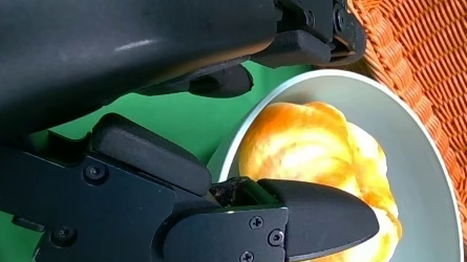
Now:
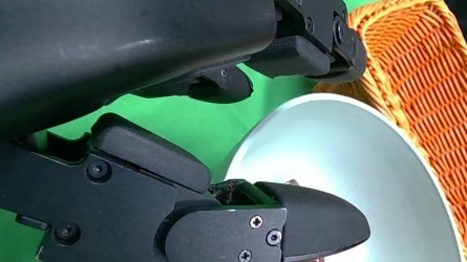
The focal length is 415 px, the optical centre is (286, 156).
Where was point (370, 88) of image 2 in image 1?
[369, 54]
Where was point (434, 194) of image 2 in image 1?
[431, 155]
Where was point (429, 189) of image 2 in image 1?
[426, 150]
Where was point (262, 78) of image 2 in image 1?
hidden
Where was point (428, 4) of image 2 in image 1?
out of view
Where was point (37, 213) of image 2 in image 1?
on the gripper
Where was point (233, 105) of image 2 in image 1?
hidden
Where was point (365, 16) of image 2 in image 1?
out of view
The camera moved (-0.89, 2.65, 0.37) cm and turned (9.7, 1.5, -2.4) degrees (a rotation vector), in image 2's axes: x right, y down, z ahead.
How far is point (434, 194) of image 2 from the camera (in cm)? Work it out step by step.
Same point in image 1: (431, 155)
Lens distortion: small
Corrected for the turn = (431, 155) rotated by (-9.7, -1.5, 2.4) degrees = (419, 232)
Parallax in y = 232 - 194 = 38 px
Pixels from centre = 232 - 156 = 76 px
Depth = (focal length * move down - pixels from centre * move ahead) / parallax = (415 * 2.65 - 76 * 0.37) / 38 = (1099.75 - 28.12) / 38 = 1071.63 / 38 = 28.2 cm
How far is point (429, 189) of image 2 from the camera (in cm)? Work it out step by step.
Same point in image 1: (426, 150)
Lens distortion: small
Corrected for the turn = (426, 150) rotated by (-9.7, -1.5, 2.4) degrees = (414, 226)
Parallax in y = 226 - 189 = 37 px
Pixels from centre = 226 - 156 = 70 px
Depth = (focal length * move down - pixels from centre * move ahead) / parallax = (415 * 2.65 - 70 * 0.37) / 37 = (1099.75 - 25.9) / 37 = 1073.85 / 37 = 29.0 cm
